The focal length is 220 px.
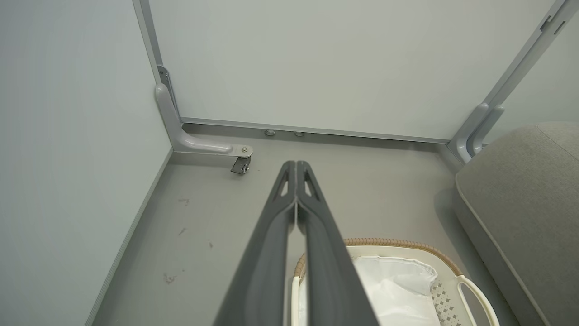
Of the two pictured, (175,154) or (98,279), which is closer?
(98,279)

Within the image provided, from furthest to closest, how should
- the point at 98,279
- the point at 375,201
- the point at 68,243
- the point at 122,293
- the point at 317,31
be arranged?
1. the point at 375,201
2. the point at 317,31
3. the point at 122,293
4. the point at 98,279
5. the point at 68,243

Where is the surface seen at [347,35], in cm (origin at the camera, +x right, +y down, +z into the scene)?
(13.8, -28.9, 52.7)

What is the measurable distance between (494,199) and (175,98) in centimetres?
82.7

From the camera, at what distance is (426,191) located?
0.698 meters

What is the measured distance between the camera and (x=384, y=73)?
0.600m

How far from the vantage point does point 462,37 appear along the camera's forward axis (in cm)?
54.1

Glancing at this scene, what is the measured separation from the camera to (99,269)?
326 mm

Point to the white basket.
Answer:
(471, 289)

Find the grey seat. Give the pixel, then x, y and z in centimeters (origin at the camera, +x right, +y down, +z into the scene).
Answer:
(529, 190), at (46.0, 6.9, 40.1)

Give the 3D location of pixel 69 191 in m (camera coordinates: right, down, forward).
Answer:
(-0.279, 0.046, 0.265)

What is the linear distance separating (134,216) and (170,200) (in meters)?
0.141

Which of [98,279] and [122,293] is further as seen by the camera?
[122,293]

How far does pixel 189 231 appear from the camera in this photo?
0.506 meters

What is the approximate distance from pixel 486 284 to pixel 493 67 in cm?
57.8

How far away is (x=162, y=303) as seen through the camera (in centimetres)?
40.1

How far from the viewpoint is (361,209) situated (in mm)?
616

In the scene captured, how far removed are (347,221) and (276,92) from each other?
1.324 feet

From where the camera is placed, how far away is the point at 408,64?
1.921 feet
